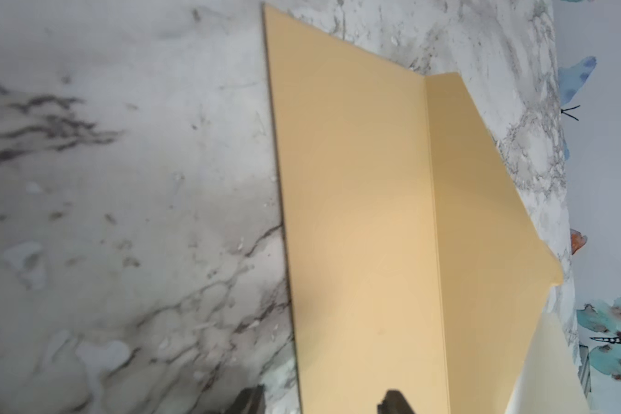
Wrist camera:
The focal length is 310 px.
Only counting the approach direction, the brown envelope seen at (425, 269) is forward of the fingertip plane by 3.4 in.
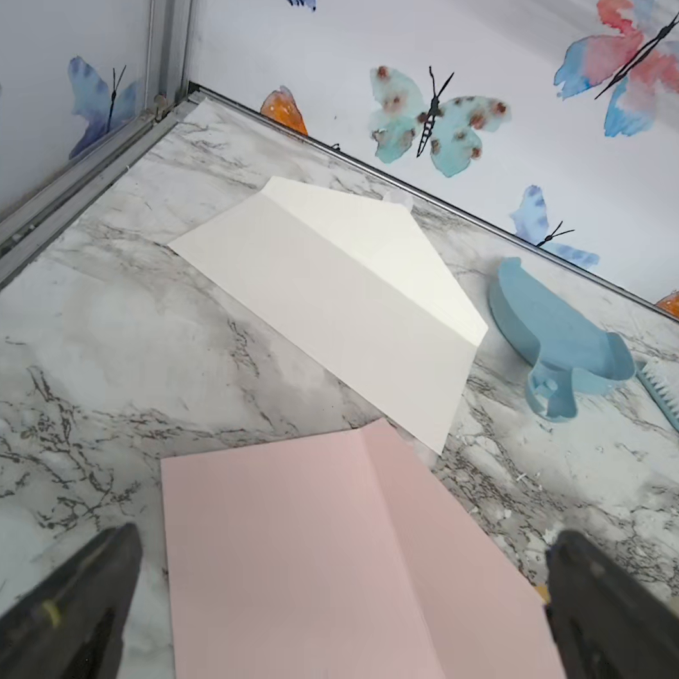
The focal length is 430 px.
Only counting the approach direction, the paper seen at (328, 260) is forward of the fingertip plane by 10.4 in.
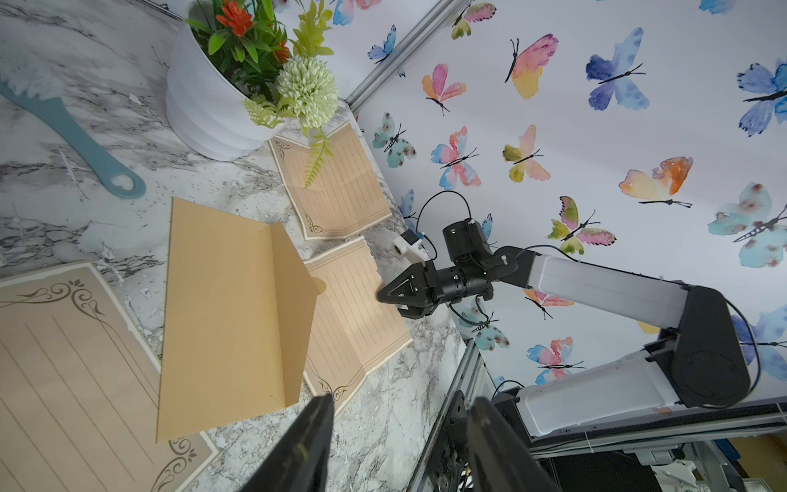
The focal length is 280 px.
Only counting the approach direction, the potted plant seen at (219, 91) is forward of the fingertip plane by 9.8 in.
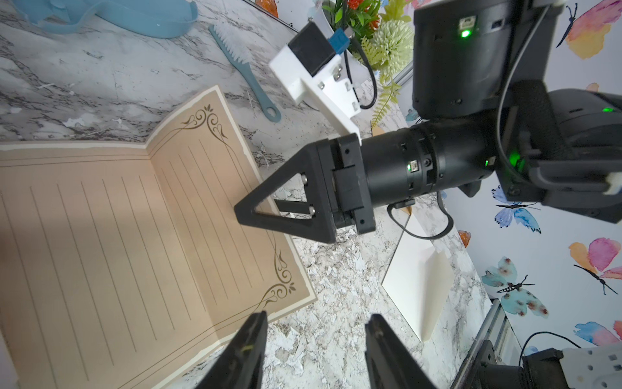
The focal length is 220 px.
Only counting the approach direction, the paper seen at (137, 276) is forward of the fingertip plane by 2.5 in.
